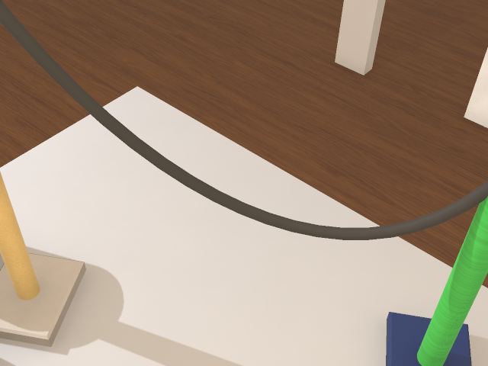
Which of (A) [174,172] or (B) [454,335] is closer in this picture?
(A) [174,172]

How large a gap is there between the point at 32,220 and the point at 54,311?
12.3 centimetres

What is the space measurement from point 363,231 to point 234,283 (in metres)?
0.185

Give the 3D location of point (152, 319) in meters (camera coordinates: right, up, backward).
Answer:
(-0.077, -0.115, -0.529)

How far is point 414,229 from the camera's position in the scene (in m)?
0.391

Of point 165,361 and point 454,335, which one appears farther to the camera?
point 165,361

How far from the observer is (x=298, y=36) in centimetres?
215.0

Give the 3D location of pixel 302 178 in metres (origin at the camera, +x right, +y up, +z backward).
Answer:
(0.153, 0.011, -1.652)

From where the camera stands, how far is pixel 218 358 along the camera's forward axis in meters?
0.504

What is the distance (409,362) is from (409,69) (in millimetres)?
1670

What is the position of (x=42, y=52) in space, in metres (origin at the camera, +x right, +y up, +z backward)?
(-0.112, 0.073, -0.350)

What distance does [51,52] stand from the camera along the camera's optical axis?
204.4 centimetres

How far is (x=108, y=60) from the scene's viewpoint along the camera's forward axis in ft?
6.631

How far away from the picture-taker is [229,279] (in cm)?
56.0

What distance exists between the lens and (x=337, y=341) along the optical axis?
51.8 cm

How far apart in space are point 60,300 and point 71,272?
2.9cm

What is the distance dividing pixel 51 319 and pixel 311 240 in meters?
0.243

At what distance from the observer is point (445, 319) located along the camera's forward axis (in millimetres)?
439

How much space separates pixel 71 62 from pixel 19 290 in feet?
5.293

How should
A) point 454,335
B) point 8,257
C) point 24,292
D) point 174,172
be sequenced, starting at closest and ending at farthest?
point 174,172, point 454,335, point 8,257, point 24,292

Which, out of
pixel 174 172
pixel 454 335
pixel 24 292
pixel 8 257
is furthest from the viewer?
pixel 24 292

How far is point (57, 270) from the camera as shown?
0.544 meters
